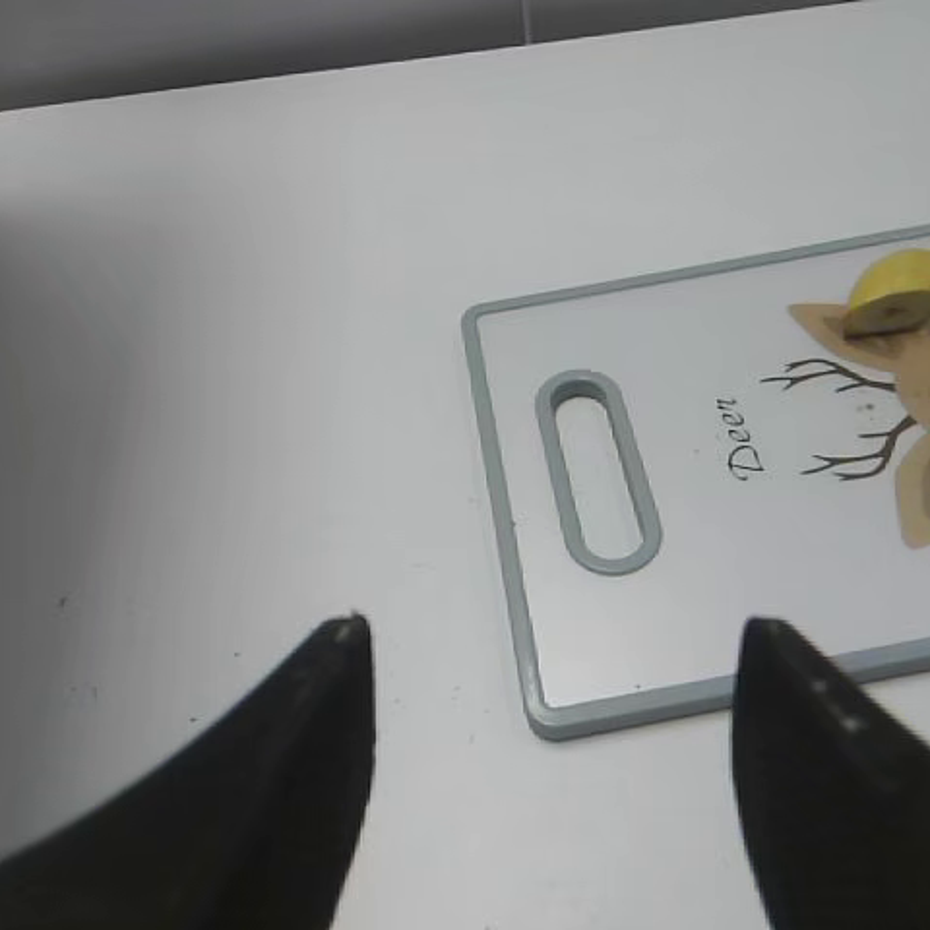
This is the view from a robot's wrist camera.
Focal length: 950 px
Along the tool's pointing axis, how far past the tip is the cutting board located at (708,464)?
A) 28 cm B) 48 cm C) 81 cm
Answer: A)
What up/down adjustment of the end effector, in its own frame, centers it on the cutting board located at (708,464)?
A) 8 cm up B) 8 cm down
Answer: B)
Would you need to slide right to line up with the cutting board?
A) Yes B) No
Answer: A)
